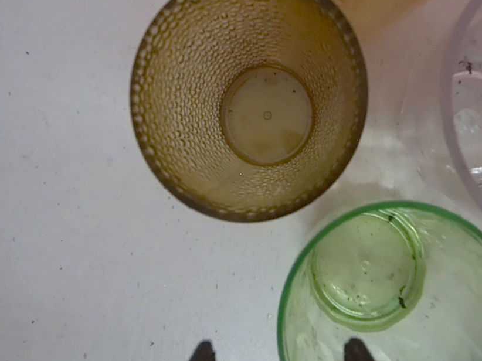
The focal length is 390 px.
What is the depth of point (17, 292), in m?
0.207
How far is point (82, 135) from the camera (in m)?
0.206
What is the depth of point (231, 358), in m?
0.196
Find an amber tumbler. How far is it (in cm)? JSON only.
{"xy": [250, 67], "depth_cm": 19.3}
